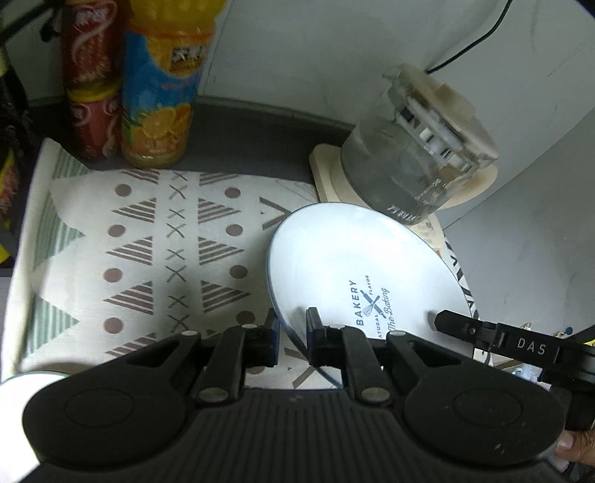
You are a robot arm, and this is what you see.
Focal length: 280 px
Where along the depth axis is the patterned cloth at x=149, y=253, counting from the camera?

23.2 centimetres

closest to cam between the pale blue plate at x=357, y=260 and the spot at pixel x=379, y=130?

The pale blue plate at x=357, y=260

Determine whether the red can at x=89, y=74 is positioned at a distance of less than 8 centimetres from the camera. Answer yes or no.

No

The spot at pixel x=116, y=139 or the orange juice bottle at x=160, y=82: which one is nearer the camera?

The orange juice bottle at x=160, y=82

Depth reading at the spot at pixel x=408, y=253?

22.0 centimetres

